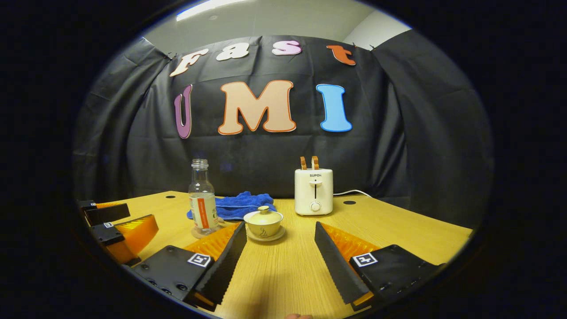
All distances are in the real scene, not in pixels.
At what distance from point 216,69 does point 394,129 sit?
43.98 inches

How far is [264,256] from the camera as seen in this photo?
214 mm

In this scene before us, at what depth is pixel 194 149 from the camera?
0.645 m

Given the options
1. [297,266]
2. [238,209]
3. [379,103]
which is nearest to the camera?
[297,266]

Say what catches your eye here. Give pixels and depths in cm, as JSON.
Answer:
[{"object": "bottle", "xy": [202, 200], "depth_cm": 26.5}, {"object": "lidded teacup", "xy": [264, 223], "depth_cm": 26.7}]

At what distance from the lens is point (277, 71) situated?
63.1 cm

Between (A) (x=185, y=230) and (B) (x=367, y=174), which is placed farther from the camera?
(B) (x=367, y=174)

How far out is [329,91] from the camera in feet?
2.097

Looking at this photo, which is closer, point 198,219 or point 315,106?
point 198,219

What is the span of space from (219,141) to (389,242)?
2.550ft

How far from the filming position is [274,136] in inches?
25.58

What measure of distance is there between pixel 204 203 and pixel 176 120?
708mm

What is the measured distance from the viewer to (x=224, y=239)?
10.3 cm

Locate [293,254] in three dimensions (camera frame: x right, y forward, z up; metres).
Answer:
(0.018, 0.220, -0.202)

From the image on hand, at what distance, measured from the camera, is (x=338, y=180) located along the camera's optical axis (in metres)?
0.659

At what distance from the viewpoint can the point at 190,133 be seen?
588 mm

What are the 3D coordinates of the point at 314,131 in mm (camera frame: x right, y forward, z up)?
(145, 649, 172)

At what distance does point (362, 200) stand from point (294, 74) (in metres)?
0.805
